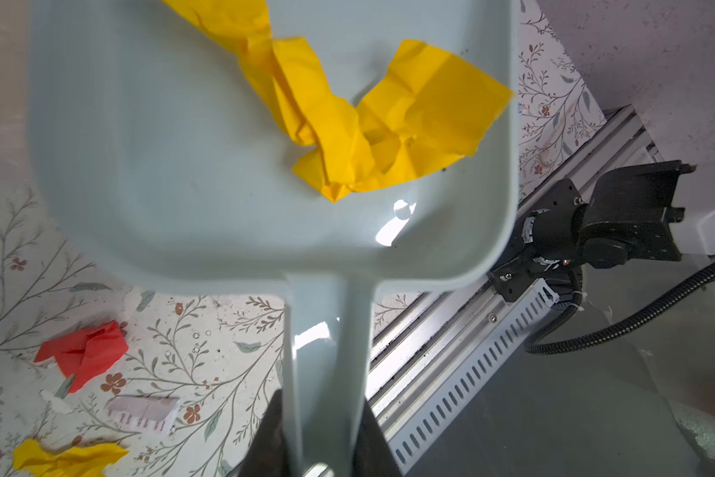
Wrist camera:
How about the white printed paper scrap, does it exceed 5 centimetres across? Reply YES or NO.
NO.
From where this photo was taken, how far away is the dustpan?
About 9.3 centimetres.
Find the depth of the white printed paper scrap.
About 27.2 centimetres.
